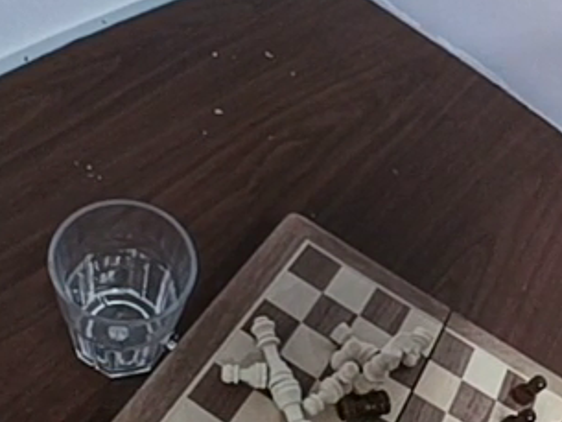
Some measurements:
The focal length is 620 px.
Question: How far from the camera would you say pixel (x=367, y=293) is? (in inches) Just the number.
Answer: 17.5

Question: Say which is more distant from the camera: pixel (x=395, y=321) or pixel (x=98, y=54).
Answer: pixel (x=98, y=54)

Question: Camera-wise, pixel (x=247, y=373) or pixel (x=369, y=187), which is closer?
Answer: pixel (x=247, y=373)

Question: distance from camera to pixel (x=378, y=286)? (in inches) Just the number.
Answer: 17.8

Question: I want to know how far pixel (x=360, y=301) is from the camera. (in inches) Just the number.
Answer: 17.3

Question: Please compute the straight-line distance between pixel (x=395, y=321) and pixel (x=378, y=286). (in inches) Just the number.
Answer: 1.2

